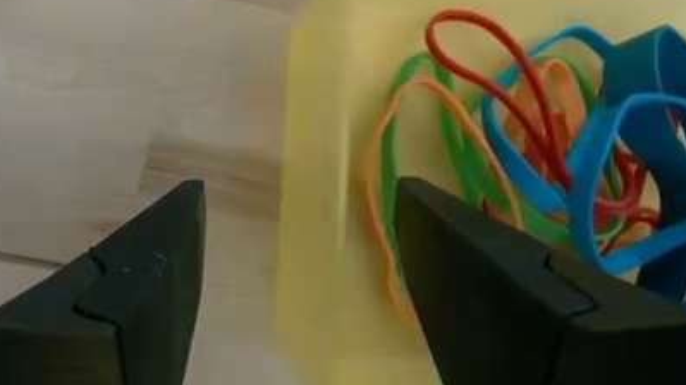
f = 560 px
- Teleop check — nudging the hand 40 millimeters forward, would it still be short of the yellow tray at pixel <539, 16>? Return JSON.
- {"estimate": true}
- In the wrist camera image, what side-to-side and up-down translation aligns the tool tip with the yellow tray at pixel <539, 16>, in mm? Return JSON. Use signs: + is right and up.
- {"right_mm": 84, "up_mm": 22}
